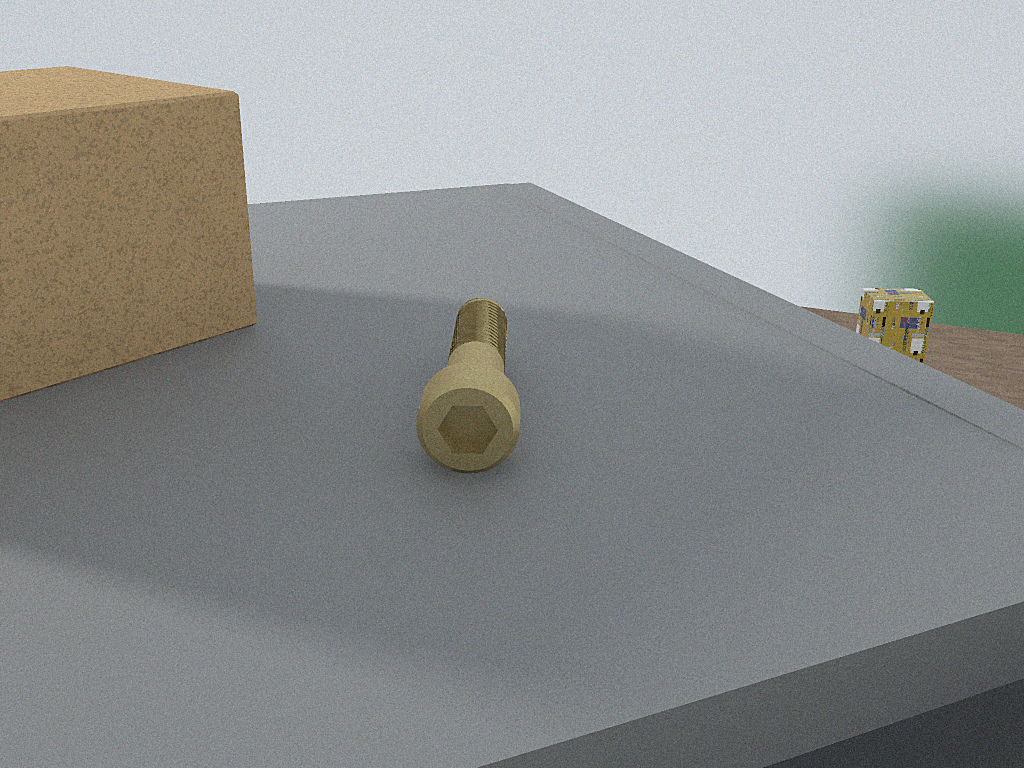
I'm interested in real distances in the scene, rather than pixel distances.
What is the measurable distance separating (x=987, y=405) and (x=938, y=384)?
13mm

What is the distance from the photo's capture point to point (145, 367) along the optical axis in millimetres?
242

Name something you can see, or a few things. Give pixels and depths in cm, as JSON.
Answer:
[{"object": "bolt", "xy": [472, 396], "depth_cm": 18.9}]

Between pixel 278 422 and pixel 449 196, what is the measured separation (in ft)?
0.68

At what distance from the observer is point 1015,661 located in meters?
0.17

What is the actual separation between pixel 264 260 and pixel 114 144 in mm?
98

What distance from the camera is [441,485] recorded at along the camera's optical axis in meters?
0.19

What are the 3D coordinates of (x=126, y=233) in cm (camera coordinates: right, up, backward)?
(-8.4, 3.3, -23.4)

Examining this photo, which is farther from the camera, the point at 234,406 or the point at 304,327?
the point at 304,327

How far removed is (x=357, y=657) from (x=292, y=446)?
2.69 inches

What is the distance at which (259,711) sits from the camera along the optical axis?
13.5 centimetres

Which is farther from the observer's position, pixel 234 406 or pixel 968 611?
pixel 234 406

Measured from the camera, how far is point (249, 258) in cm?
26.1

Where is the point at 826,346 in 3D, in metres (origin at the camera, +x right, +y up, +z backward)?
(0.076, 0.009, -0.259)

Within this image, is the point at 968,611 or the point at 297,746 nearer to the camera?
the point at 297,746

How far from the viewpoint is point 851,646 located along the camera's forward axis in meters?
0.15

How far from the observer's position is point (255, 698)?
0.450 ft

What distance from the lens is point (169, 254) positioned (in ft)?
0.80
